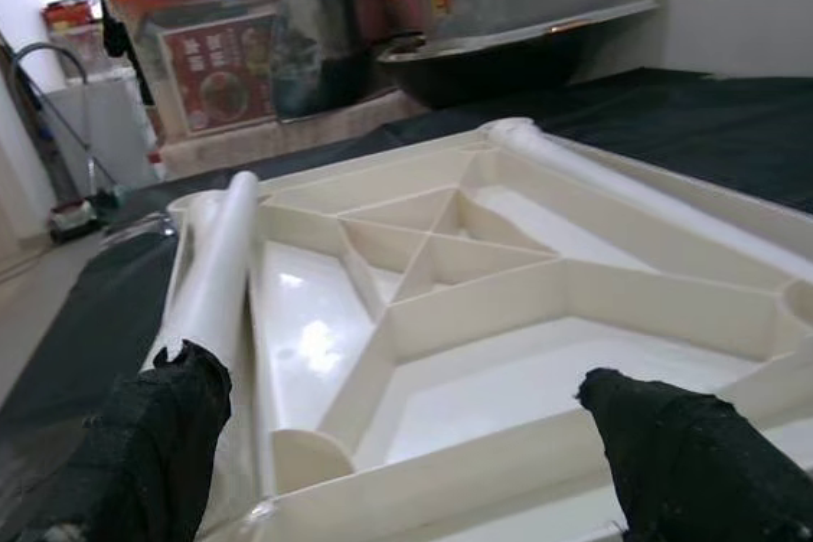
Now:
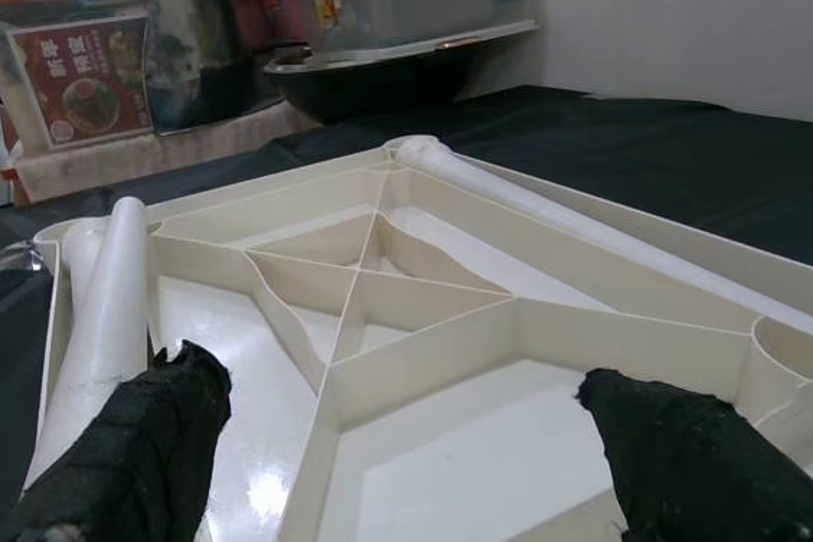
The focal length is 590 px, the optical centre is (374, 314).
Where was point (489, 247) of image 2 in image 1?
[563, 221]
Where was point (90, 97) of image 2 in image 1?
[223, 88]
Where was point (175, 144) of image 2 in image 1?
[295, 130]
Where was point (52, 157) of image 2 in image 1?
[189, 143]
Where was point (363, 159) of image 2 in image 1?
[457, 140]
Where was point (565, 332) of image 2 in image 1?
[607, 291]
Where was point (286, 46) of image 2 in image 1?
[403, 36]
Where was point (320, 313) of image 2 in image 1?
[395, 272]
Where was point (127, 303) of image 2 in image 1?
[232, 253]
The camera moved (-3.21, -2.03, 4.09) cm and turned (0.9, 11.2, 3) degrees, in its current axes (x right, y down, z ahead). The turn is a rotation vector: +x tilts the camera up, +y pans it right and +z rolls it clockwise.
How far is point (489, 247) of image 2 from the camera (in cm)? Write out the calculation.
Match in image 1: (563, 221)
Lens distortion: small
Without the rotation = (563, 221) rotated by (-0.9, -11.2, -3) degrees = (437, 228)
Parallax in x = 437 - 489 = -52 px
Pixels from centre = 437 - 374 = 63 px
Depth = (focal length · move right - pixels from centre · move ahead) / parallax = (590 · (-3.21) - 63 · 4.09) / (-52) = (-1893.9 - 257.67) / (-52) = -2151.57 / (-52) = 41.4 cm
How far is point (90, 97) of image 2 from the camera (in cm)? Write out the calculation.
Match in image 1: (223, 88)
Lens distortion: small
Without the rotation = (223, 88) rotated by (-0.9, -11.2, -3) degrees = (81, 94)
Parallax in x = 81 - 90 = -9 px, too small to triangulate
Depth by eye ≈ 96.2 cm
